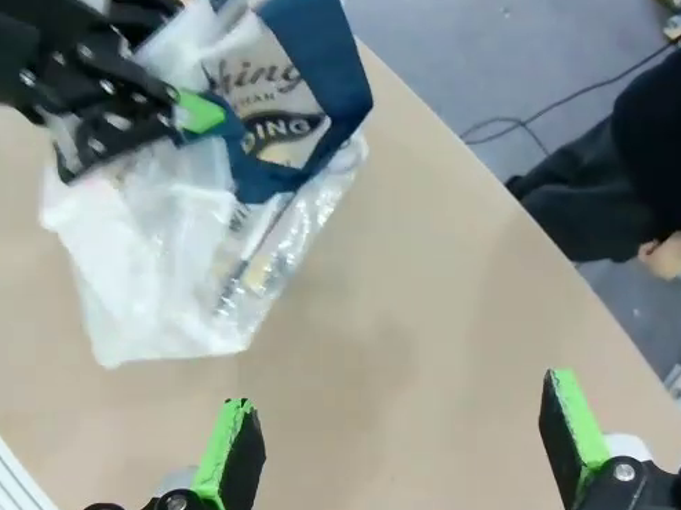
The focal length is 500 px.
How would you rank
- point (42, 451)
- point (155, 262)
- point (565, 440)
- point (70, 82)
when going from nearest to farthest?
point (565, 440), point (70, 82), point (155, 262), point (42, 451)

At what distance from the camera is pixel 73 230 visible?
23.9cm

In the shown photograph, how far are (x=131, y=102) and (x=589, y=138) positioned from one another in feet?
3.228

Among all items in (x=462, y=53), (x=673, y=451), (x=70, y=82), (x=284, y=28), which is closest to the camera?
(x=70, y=82)

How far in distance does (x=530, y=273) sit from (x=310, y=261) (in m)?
0.240

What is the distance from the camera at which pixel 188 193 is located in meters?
0.263

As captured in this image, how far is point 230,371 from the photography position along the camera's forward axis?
467 mm

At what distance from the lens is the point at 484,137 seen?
1565mm

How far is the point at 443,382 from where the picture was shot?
1.610 ft

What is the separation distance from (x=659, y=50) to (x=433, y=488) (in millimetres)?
2157

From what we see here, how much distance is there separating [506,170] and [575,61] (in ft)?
1.950

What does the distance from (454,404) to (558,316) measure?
0.513ft

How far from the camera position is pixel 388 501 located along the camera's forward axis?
1.520 ft

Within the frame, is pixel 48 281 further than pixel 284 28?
Yes

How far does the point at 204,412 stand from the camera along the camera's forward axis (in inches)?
18.00

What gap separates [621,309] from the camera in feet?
5.309

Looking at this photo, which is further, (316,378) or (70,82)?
(316,378)

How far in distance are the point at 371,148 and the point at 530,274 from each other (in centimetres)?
22.2

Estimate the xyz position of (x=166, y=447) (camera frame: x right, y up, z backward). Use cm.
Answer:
(-17.3, -18.9, -44.7)

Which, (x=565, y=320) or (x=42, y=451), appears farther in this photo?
(x=565, y=320)

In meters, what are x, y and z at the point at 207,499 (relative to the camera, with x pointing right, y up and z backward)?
(-0.028, -0.050, -0.092)

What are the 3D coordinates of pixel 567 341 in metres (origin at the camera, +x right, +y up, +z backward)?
(0.255, -0.096, -0.515)

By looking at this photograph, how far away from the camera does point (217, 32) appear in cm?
24.2
